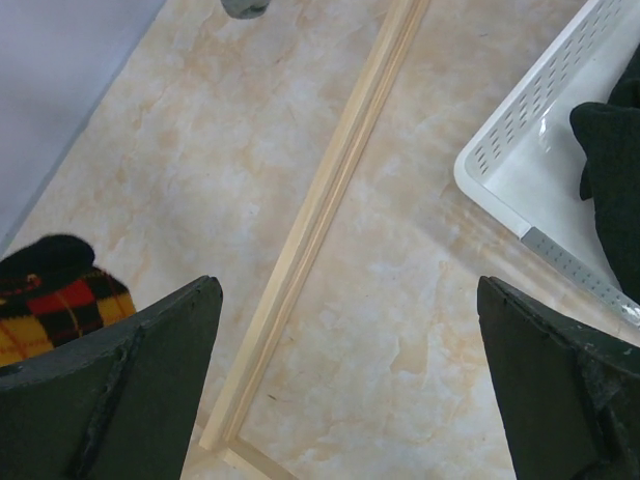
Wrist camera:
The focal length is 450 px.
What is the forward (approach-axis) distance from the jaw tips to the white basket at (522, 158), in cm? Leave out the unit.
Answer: 19.4
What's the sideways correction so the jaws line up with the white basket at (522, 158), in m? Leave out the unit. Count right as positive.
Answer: 0.139
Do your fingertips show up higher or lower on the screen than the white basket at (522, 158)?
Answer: lower
